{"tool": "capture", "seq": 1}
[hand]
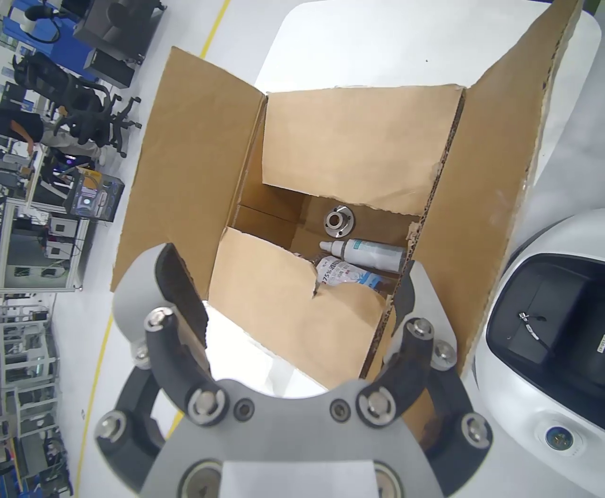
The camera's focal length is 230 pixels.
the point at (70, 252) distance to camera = 250cm
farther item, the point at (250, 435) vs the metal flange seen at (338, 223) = the metal flange seen at (338, 223)
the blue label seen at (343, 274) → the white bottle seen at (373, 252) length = 5cm
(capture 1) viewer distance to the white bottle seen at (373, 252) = 32cm
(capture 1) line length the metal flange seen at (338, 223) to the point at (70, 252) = 344cm
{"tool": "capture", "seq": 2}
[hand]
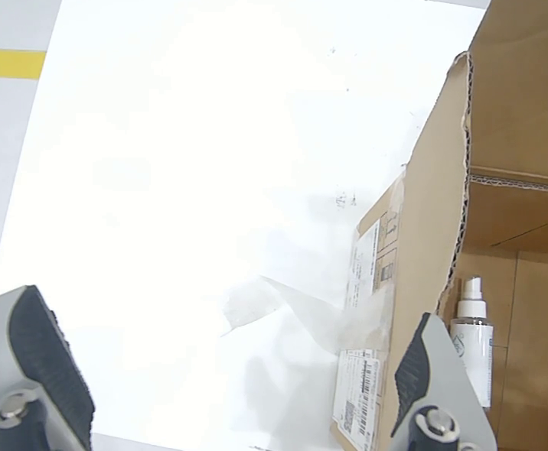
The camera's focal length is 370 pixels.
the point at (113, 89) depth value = 47cm
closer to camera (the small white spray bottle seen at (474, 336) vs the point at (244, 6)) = the small white spray bottle seen at (474, 336)
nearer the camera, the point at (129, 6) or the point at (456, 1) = the point at (129, 6)
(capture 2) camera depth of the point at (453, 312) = 41cm
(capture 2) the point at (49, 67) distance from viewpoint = 48cm
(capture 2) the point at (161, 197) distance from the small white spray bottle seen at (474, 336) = 37cm
